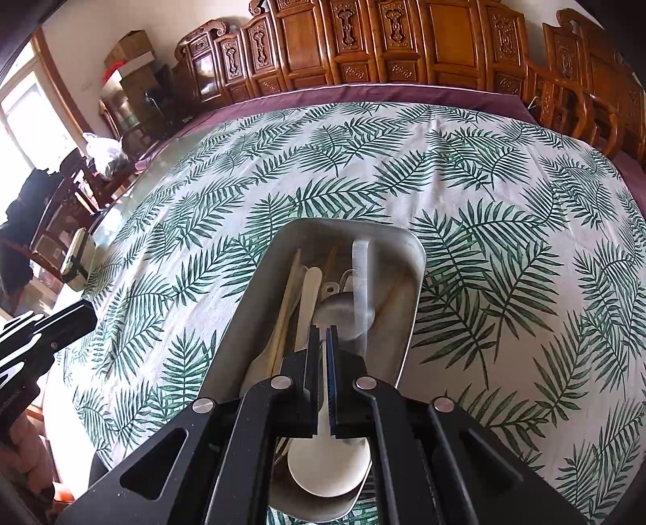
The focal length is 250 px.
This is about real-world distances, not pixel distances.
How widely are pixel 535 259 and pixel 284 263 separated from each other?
0.25m

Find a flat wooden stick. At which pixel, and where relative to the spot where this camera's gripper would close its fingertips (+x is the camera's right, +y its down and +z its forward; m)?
(309, 283), offset (-0.011, -0.028, 0.066)

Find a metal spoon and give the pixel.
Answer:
(361, 283)

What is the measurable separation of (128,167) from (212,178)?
4.800 feet

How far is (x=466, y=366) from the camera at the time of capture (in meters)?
0.16

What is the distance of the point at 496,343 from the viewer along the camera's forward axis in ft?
0.53

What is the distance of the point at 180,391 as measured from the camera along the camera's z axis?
0.20 metres

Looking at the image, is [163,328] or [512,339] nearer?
[512,339]

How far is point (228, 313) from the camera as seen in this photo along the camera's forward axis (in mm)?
239

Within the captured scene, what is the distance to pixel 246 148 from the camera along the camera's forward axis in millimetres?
443

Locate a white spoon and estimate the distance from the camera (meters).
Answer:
[329, 465], 0.127 meters

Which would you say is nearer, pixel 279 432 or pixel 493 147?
pixel 279 432

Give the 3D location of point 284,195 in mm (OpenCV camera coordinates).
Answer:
(-50, -103, 319)

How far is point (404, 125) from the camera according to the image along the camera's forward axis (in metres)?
0.36

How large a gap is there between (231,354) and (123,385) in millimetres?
210

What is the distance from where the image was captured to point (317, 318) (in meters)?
0.19

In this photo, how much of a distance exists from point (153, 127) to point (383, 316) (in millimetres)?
1808

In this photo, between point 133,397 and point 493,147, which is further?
point 493,147

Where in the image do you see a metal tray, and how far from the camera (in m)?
(408,259), 0.191 m

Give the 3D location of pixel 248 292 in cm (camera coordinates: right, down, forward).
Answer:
(-5.4, 1.5, 17.9)

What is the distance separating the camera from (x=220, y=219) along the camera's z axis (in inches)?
12.94
